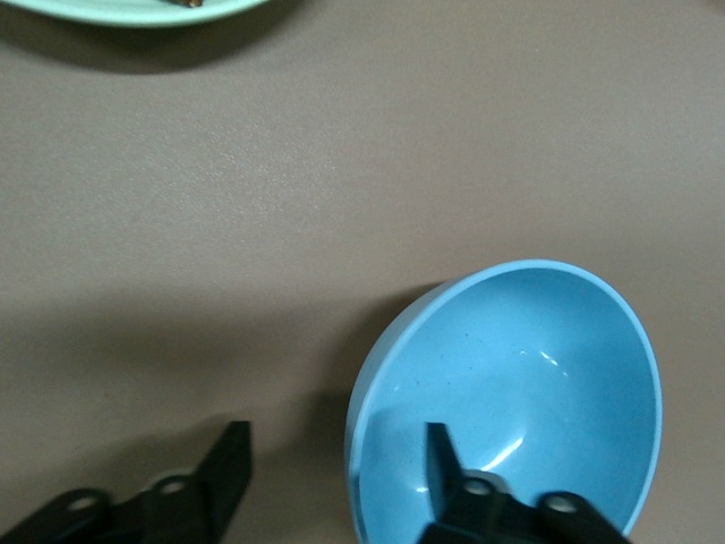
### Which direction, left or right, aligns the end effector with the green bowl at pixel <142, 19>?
left

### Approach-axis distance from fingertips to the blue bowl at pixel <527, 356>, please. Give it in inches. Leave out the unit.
1.6

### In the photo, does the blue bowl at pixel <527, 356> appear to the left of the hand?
No.

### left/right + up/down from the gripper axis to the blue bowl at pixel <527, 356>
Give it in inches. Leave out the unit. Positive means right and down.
(3.3, -0.9)

